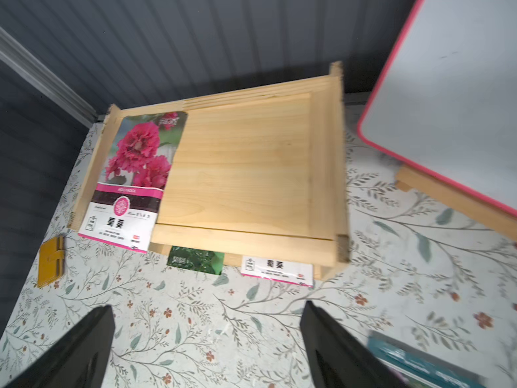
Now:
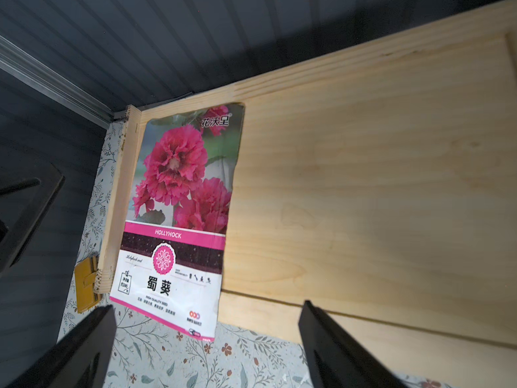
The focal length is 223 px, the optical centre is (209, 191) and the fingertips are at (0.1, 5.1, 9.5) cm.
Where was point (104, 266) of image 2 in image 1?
[76, 212]
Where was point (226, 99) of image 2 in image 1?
[178, 108]
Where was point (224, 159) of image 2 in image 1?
[170, 144]
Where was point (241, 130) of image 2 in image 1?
[183, 128]
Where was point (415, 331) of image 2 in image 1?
[249, 233]
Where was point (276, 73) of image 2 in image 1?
[208, 97]
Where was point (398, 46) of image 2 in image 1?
[268, 92]
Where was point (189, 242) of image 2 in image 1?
[140, 195]
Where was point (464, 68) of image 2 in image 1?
[292, 107]
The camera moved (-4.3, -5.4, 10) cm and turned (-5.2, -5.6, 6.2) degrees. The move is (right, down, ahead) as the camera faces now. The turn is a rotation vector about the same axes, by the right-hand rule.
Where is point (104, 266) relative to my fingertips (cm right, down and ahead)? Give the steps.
Same point in image 1: (76, 212)
Lens distortion: small
Corrected for the turn = (76, 212) rotated by (5.2, 5.6, -6.2) degrees = (107, 203)
Disparity in y = 203 - 266 = -63 px
Pixels from centre = 203 - 191 = 12 px
Depth = (focal length × move down - pixels from centre × move ahead) / disparity = (223 × (-5.4) - 12 × 10) / (-63) = (-1204.2 - 120) / (-63) = -1324.2 / (-63) = 21.0 cm
Right of the camera ≈ -9.9 cm
Down from the camera ≈ 6.5 cm
From the fingertips = (right, down, depth) - fingertips = (-9.9, 6.5, 21.0) - (0.1, 5.1, 9.5) = (-10.0, 1.4, 11.5) cm
Between the fingers? no
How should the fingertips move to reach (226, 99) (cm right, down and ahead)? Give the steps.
Same point in image 1: (178, 108)
Lens distortion: small
Corrected for the turn = (178, 108) rotated by (5.2, 5.6, -6.2) degrees = (189, 88)
Disparity in x = 189 - 226 = -37 px
Pixels from centre = 189 - 209 = -20 px
Depth = (focal length × move right - pixels from centre × move ahead) / disparity = (223 × (-4.3) - (-20) × 10) / (-37) = (-958.9 - (-200)) / (-37) = -758.9 / (-37) = 20.5 cm
Right of the camera ≈ 1.6 cm
Down from the camera ≈ -7.9 cm
From the fingertips = (right, down, depth) - fingertips = (1.6, -7.9, 20.5) - (0.1, 5.1, 9.5) = (1.5, -13.0, 11.0) cm
Between the fingers? no
